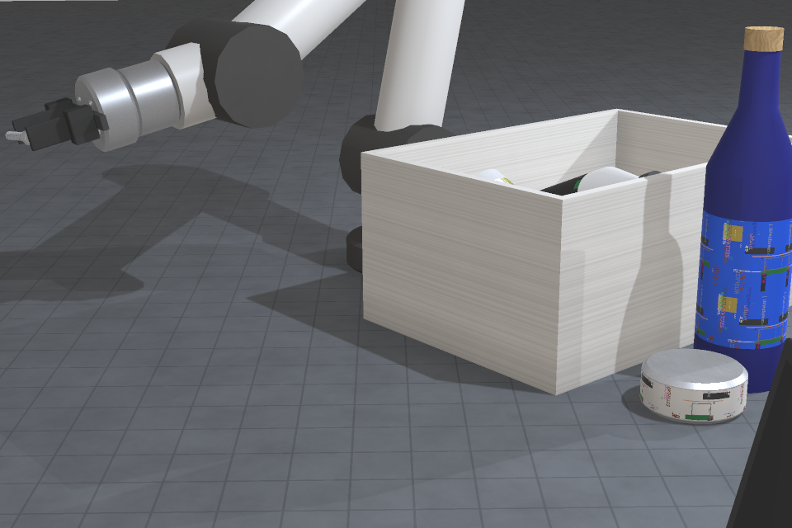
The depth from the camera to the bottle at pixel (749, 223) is 963 mm.
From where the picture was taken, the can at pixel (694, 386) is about 935 mm away.
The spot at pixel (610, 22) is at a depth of 4171 mm.
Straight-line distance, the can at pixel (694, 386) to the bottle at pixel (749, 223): 142 mm.
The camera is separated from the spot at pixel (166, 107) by 1103 mm.
